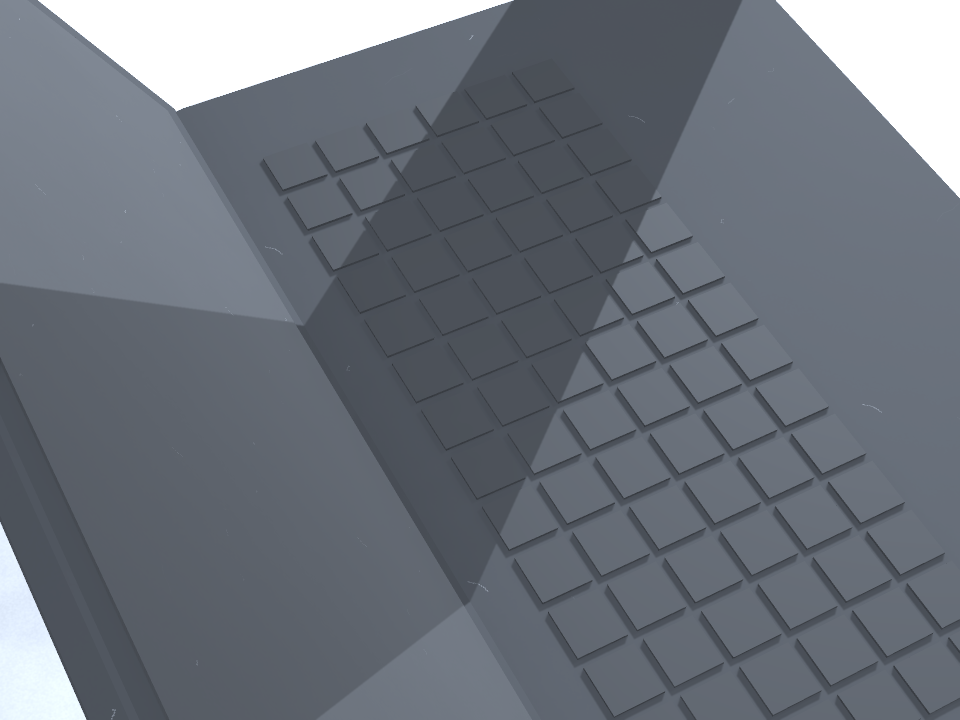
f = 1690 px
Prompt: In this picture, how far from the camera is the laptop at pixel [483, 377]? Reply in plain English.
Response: About 51.3 centimeters.

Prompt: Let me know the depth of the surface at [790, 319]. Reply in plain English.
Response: Close to 53.3 centimeters.

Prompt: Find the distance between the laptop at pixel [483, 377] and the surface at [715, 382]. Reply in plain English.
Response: Straight line: 7.1 centimeters.

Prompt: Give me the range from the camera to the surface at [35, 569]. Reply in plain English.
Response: Roughly 27.2 centimeters.

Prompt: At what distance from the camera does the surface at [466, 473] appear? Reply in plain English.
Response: Close to 49.1 centimeters.

